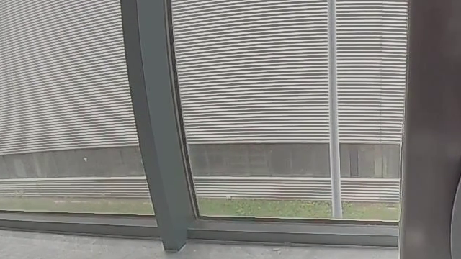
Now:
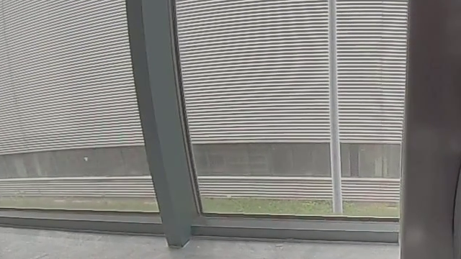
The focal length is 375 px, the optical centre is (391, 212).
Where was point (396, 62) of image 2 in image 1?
[396, 62]
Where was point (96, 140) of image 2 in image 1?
[96, 140]
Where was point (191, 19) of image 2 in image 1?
[190, 20]
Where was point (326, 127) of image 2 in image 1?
[325, 127]
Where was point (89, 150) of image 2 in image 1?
[87, 151]
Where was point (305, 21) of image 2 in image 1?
[304, 21]
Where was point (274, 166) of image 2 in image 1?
[273, 169]
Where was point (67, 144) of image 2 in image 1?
[64, 146]
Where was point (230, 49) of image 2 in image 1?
[228, 49]
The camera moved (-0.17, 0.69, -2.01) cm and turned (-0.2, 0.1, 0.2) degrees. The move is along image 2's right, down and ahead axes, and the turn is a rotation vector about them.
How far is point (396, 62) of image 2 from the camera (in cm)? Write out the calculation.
Same point in image 1: (396, 62)
Lens distortion: too large to triangulate
Depth: about 110.4 cm
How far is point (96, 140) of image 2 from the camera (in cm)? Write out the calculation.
Same point in image 1: (96, 140)
Lens distortion: too large to triangulate
Depth: about 121.2 cm
